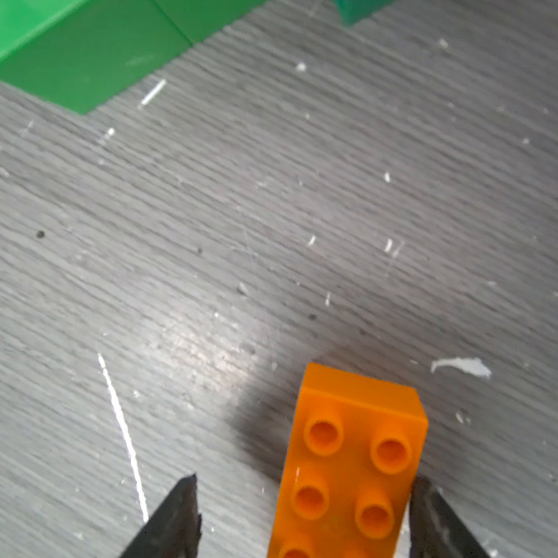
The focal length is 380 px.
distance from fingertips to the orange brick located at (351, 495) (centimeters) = 2
